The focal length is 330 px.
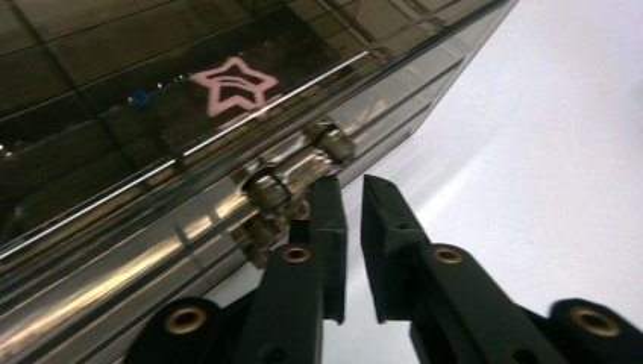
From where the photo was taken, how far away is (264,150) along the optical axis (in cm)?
8.2

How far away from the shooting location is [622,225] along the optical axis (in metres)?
0.227

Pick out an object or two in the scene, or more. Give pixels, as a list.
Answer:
- metal drawer knob [293, 178]
- pink star [231, 84]

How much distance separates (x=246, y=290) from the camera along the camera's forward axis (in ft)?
0.520

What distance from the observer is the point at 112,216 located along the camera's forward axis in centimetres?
6.3

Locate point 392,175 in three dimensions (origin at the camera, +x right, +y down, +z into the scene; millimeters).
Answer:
(44, -4, 205)

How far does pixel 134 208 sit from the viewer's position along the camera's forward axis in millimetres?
65

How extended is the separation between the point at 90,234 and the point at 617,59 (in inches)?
16.88

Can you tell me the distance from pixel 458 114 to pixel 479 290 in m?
0.204

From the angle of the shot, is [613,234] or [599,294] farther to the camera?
[613,234]

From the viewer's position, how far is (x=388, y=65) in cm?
9.5

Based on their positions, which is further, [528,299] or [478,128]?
[478,128]

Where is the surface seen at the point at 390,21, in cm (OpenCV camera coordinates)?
(3.7, -8.5, 17.5)

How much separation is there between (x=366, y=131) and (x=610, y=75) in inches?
12.06

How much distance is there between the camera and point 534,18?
0.312 metres

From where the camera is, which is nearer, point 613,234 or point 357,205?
point 357,205

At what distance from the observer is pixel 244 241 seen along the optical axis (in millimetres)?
119

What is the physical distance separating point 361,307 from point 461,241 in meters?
0.075
